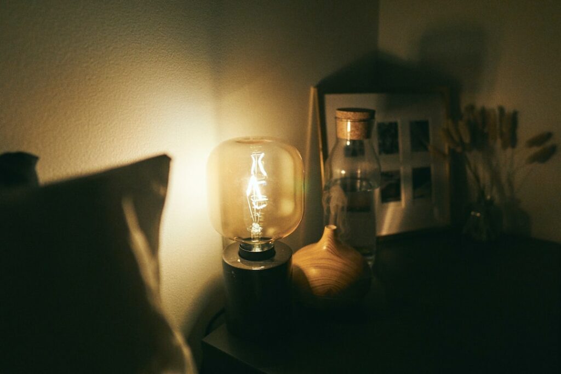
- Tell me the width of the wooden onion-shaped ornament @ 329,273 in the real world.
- 11.8 cm
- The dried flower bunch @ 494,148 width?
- 19.8 cm
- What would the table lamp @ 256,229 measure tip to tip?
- 27.9 cm
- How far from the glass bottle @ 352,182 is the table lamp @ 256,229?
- 26.4 cm
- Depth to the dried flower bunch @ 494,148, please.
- 105.5 cm
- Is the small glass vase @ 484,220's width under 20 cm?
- yes
